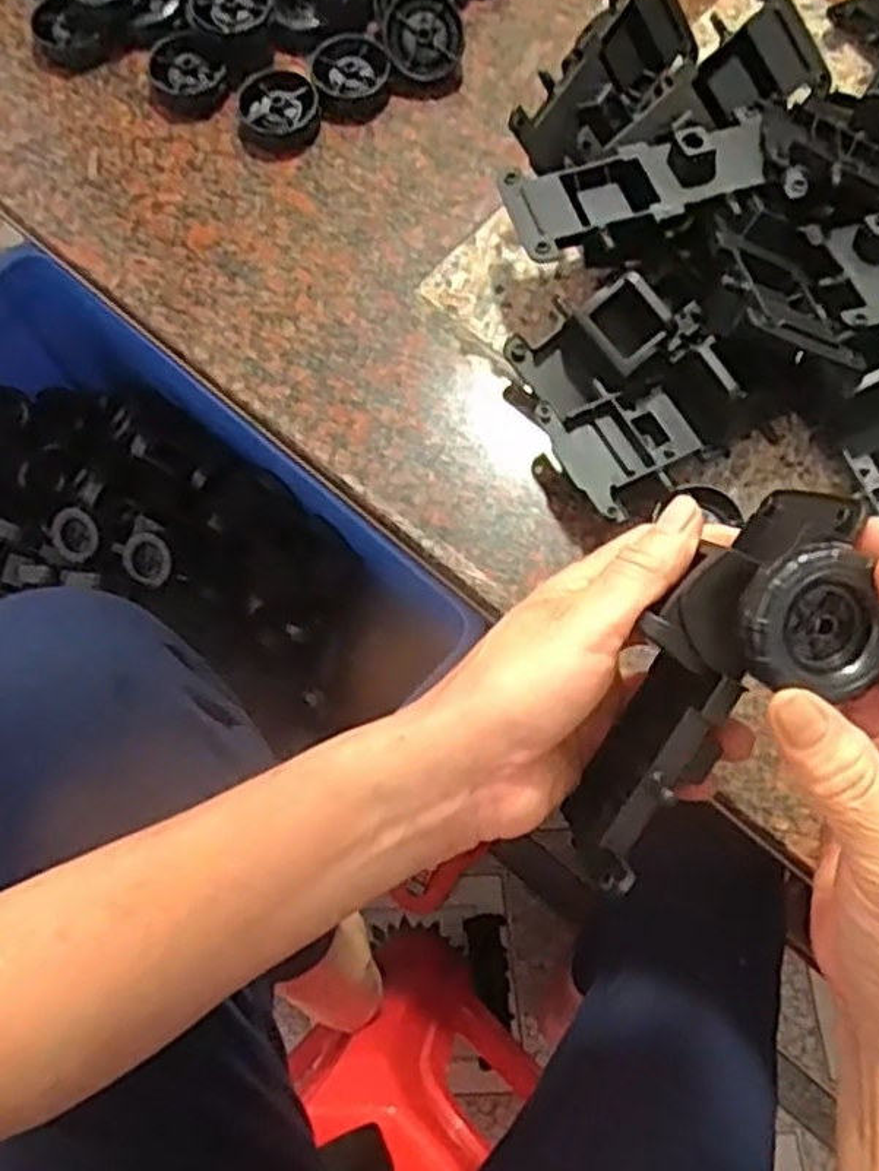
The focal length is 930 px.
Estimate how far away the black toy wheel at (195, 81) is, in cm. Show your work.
Edge pixels: (190, 31), (190, 121)
True span ≈ 5.5 cm
Span in pixels = 121 − 31 = 90 px
Depth = focal length × true span / span in pixels = 930 × 5.5 / 90 = 56.8 cm
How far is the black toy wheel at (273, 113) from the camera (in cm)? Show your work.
Edge pixels: (278, 67), (278, 159)
True span ≈ 5.5 cm
Span in pixels = 159 − 67 = 92 px
Depth = focal length × true span / span in pixels = 930 × 5.5 / 92 = 55.6 cm
